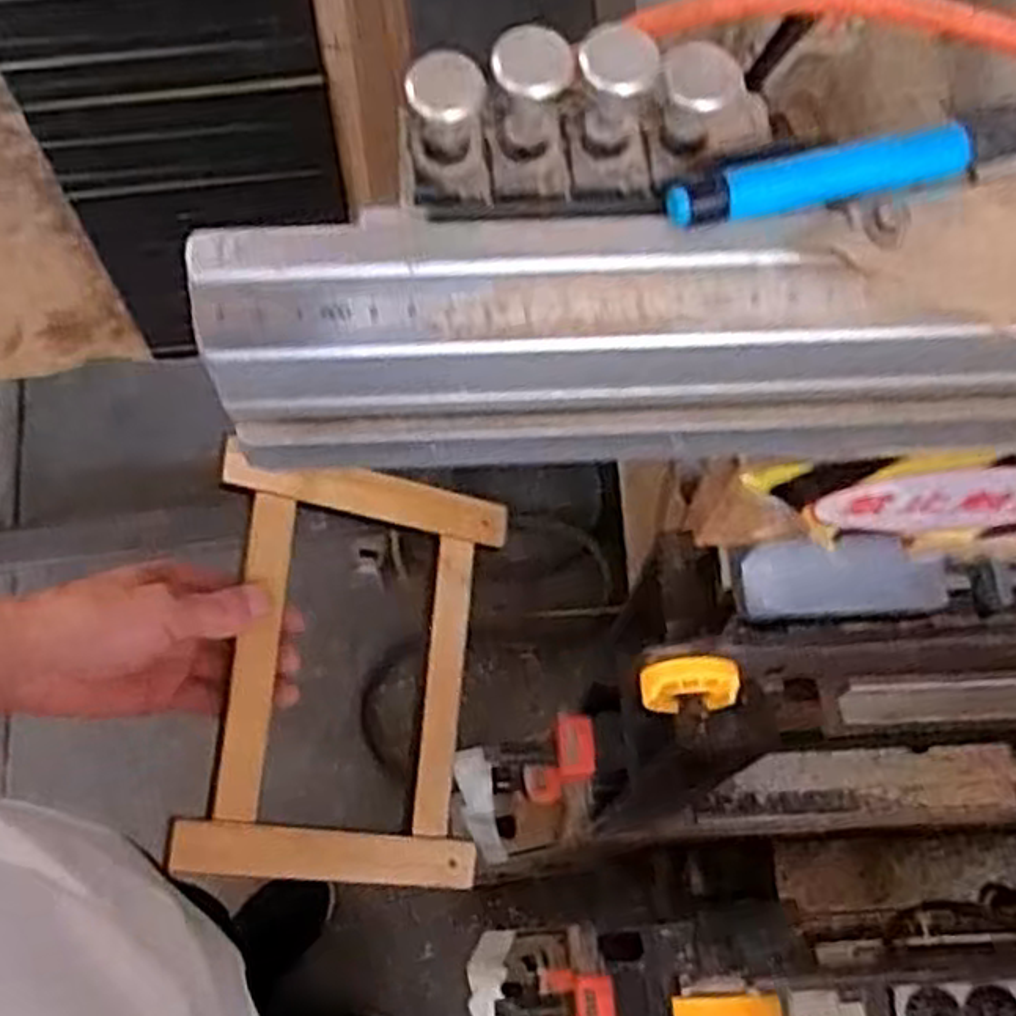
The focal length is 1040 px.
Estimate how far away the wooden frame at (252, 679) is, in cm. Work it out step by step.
Opposite edges: (373, 471), (316, 881)
Actual size ~ 23.9 cm
Size in pixels = sqrt((373 - 316)**2 + (881 - 471)**2) = 414 px
Depth = focal length * actual size / size in pixels = 1040 * 23.9 / 414 = 60.0 cm
